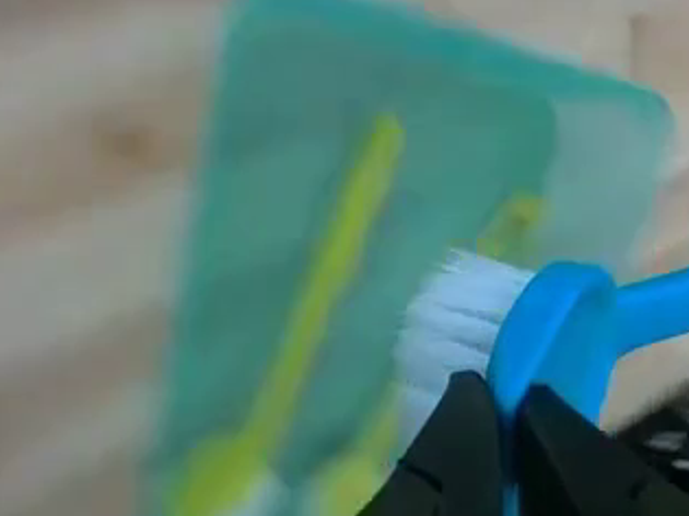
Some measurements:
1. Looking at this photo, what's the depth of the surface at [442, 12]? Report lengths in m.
The camera is 0.311 m from the surface at [442, 12].
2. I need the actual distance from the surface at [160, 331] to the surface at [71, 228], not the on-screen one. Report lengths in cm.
I'd say 5.5 cm.
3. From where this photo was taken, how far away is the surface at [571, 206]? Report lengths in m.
It's 0.358 m away.
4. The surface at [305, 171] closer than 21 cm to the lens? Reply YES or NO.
NO.
